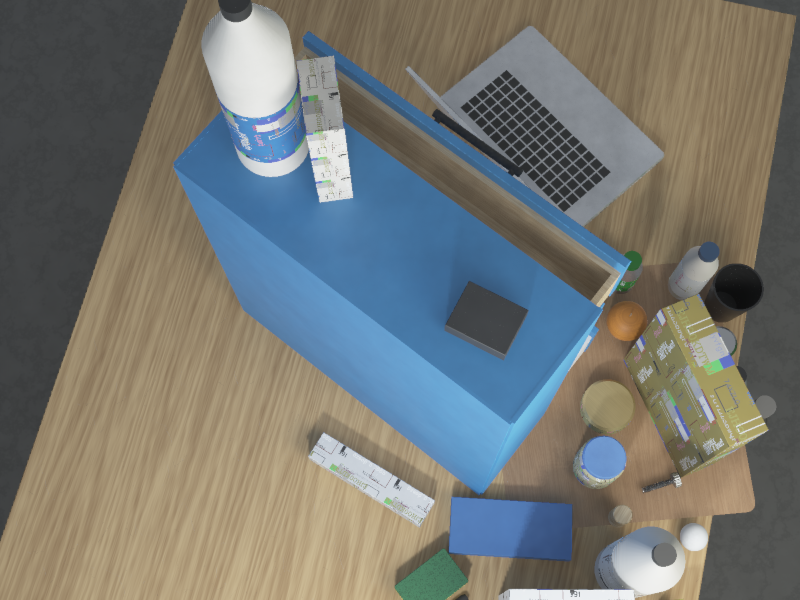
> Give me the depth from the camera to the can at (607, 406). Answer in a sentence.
From the viewpoint of this photo, the can at (607, 406) is 1.82 meters away.
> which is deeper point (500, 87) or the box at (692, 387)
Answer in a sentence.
Of point (500, 87) and the box at (692, 387), the one sitting further away is point (500, 87).
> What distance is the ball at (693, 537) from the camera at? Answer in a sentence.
Seen from the camera, the ball at (693, 537) lies at a depth of 1.75 meters.
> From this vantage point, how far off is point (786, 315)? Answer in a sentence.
The depth at point (786, 315) is 2.76 meters.
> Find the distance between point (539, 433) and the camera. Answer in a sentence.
In this image, the depth of point (539, 433) is roughly 1.84 meters.
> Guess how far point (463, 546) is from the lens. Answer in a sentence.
The distance between the lens and point (463, 546) is 1.76 meters.
